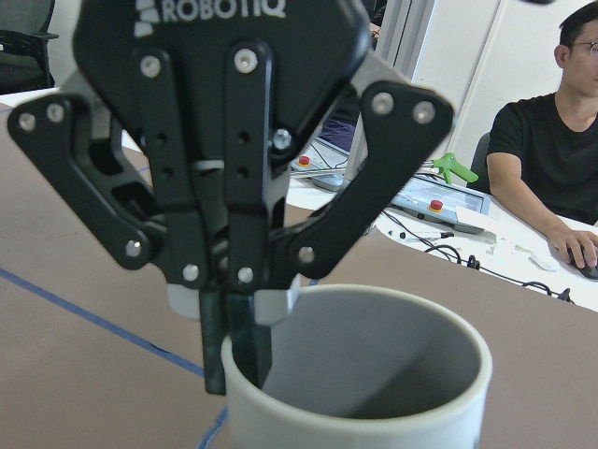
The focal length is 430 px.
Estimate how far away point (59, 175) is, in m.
0.133
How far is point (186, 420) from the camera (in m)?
0.379
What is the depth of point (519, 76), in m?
2.202
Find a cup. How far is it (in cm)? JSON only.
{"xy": [378, 369], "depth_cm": 18.9}
